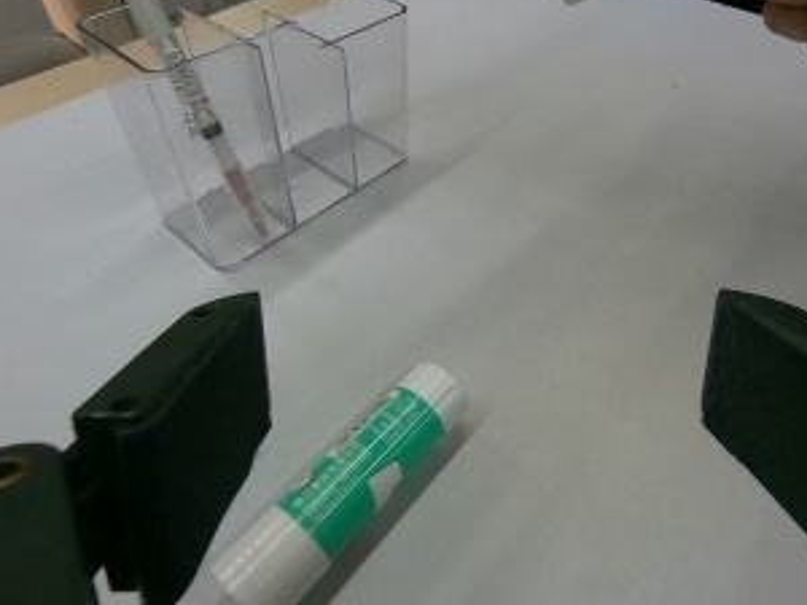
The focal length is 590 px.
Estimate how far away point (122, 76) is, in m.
0.216
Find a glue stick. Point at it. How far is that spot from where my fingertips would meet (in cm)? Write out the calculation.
Where the fingertips would meet: at (490, 321), depth ≈ 11.4 cm
Glue stick: at (299, 533), depth ≈ 17.0 cm
Forward = object depth - fingertip depth = 17.0 - 11.4 = 5.6 cm
Right of the fingertips ≈ -5.1 cm
Down from the fingertips ≈ 6.6 cm
Distance = sqrt(forward^2 + right^2 + down^2) = sqrt(5.6^2 + (-5.1)^2 + 6.6^2) = 10.0 cm
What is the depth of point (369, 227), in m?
0.298
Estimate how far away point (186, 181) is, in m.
0.236
